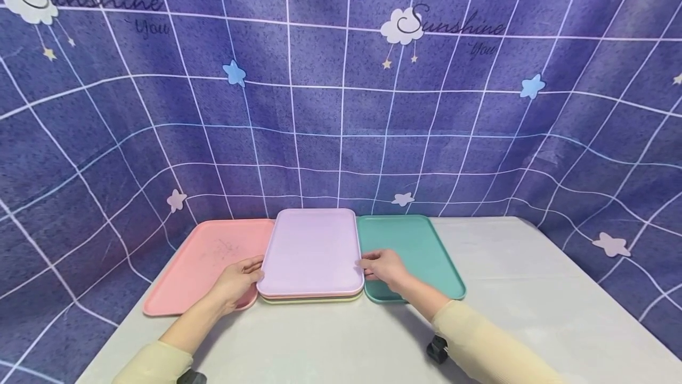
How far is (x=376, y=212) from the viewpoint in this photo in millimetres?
758

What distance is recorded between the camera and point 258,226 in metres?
0.743

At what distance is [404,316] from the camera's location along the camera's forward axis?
49.4cm

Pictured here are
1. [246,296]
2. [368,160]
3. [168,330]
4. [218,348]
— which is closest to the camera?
[168,330]

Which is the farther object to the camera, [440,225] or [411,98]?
[440,225]

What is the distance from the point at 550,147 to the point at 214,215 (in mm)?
946

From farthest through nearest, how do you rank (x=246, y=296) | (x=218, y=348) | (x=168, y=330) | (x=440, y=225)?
1. (x=440, y=225)
2. (x=246, y=296)
3. (x=218, y=348)
4. (x=168, y=330)

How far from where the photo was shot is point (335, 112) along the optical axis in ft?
1.782

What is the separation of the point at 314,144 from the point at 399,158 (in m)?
0.209

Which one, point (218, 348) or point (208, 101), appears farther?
point (208, 101)

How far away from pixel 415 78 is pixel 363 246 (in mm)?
441

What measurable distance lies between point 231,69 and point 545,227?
91.2cm

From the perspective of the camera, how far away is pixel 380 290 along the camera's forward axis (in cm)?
54.4

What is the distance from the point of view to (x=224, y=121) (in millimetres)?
568

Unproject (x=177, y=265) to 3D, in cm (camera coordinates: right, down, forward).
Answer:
(-40.9, 19.5, 61.0)

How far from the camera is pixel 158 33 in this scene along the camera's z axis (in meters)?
0.464

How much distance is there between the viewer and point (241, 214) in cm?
76.0

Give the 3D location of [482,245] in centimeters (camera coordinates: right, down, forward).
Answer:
(35.5, 15.6, 66.6)

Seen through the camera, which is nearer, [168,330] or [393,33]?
[168,330]

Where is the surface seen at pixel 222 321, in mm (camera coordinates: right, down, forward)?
(-242, 277, 491)

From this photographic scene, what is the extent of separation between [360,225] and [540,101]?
0.539 meters

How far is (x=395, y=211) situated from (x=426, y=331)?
1.195 ft

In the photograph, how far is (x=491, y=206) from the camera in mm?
775
